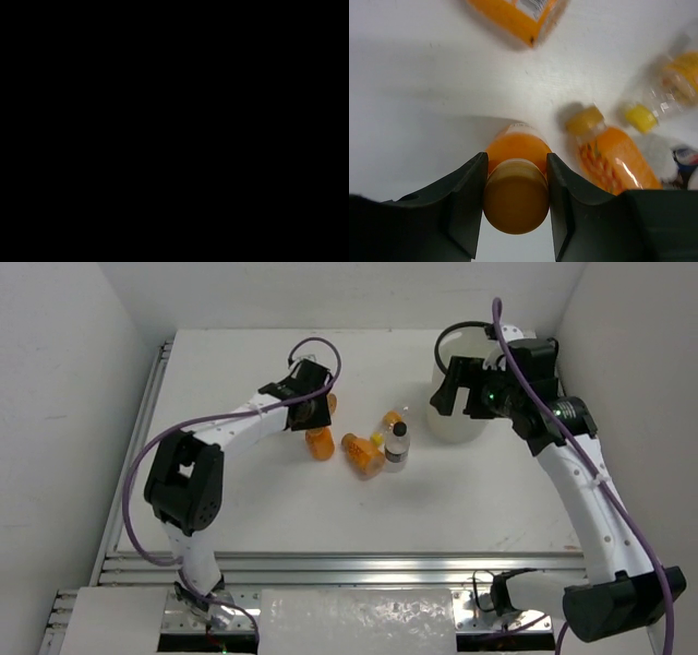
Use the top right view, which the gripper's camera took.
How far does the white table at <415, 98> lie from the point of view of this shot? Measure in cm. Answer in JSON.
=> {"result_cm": 22.1}
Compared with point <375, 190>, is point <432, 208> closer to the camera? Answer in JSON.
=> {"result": true}
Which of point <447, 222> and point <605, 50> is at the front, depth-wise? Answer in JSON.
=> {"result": "point <447, 222>"}
